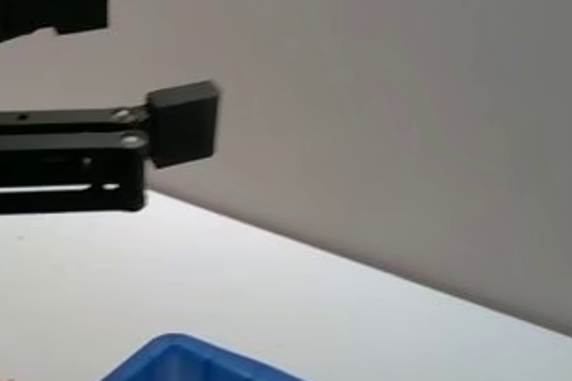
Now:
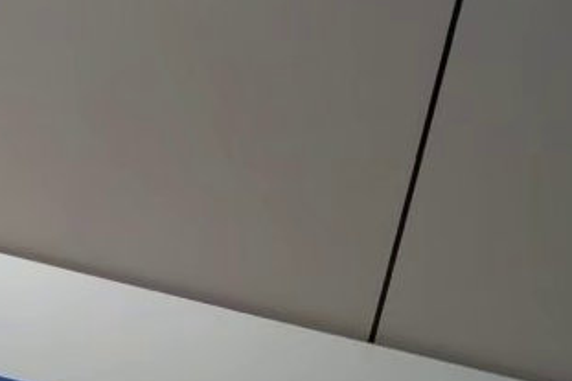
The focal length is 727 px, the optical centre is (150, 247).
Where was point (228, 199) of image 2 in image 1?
out of view
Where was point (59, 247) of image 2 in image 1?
[394, 256]
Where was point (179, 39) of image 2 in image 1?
out of view
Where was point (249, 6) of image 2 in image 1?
out of view
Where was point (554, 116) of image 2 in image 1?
out of view
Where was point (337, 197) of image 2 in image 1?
out of view
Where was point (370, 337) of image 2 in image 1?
out of view
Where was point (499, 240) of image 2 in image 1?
out of view
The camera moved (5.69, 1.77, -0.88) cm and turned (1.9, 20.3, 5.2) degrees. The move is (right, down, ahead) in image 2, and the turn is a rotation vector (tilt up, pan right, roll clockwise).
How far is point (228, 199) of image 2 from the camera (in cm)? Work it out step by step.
Same point in image 1: out of view, so can't triangulate
Depth ≈ 52.1 cm
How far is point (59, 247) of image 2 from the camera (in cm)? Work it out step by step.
Same point in image 1: (394, 256)
Lens distortion: small
Without the rotation = (394, 256) rotated by (-1.9, -20.3, -5.2) degrees = (129, 270)
Parallax in x = 129 − 59 = 70 px
Pixels from centre = 129 − 150 = -21 px
Depth = (focal length × move right − pixels from centre × move ahead) ÷ parallax = (727 × 5.69 − (-21) × (-0.88)) ÷ 70 = (4136.63 − 18.48) ÷ 70 = 4118.15 ÷ 70 = 58.8 cm
